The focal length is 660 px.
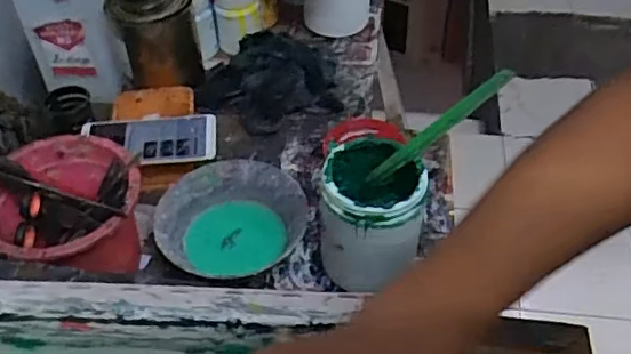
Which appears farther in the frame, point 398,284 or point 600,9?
point 600,9

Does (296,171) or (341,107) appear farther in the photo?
(341,107)

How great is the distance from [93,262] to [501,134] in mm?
1486

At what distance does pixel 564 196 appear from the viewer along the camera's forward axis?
0.354 m

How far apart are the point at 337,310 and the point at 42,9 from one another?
1.908 feet

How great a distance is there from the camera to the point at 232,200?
0.746m

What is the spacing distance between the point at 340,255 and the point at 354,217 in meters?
0.070

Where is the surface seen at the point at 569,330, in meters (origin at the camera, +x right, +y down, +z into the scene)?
(0.192, 0.116, 0.501)

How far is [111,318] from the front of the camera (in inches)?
17.11

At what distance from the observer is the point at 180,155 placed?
0.758 m

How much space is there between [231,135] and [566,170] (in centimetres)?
55.3

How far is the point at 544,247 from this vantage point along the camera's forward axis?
354 mm

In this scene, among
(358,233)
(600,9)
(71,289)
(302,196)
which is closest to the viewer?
(71,289)

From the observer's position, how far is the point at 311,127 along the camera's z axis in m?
0.859

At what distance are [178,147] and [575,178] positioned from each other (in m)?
0.507

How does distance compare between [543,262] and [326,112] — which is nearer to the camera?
[543,262]

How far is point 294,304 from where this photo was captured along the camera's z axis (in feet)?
1.416

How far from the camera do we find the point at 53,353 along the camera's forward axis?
460mm

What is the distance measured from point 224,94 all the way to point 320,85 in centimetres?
12.9

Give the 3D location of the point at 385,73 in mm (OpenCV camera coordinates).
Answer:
(134, -197, 1263)

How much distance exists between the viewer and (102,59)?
33.51 inches

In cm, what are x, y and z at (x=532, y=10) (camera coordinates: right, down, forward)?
(78.9, -60.6, 241.6)

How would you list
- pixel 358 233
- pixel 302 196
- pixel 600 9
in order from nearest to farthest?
pixel 358 233 → pixel 302 196 → pixel 600 9
